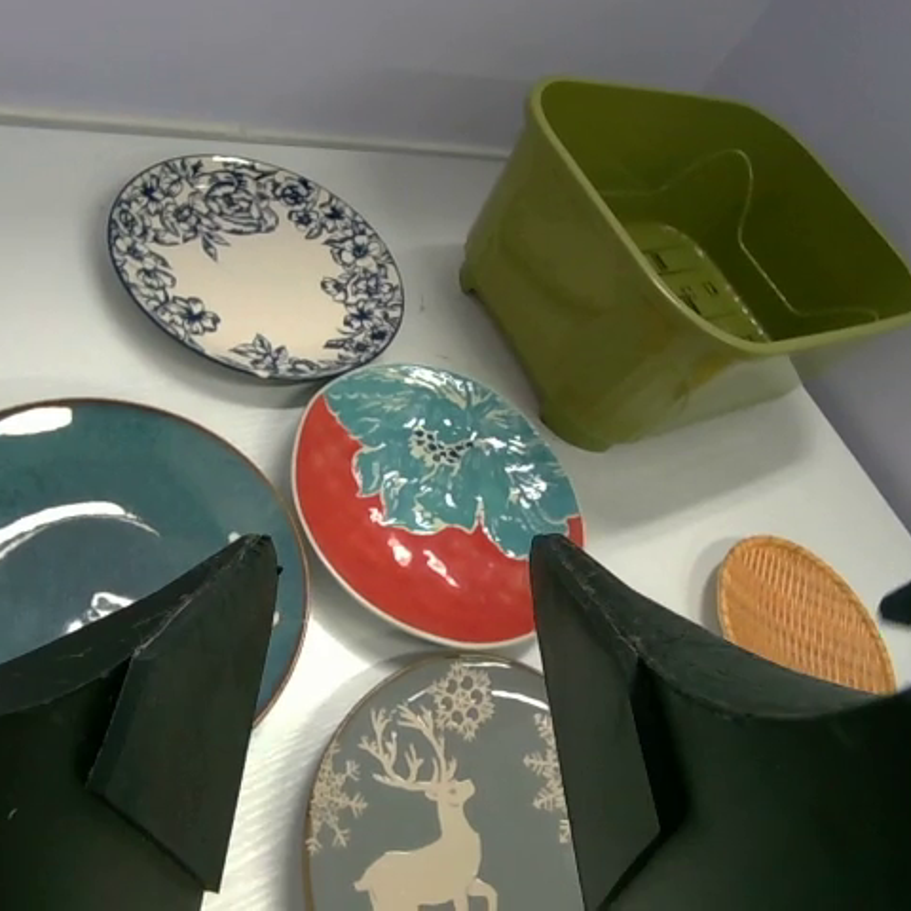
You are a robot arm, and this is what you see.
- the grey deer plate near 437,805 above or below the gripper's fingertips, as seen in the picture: below
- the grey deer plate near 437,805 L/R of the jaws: right
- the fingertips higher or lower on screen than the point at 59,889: higher
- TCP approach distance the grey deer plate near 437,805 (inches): 1
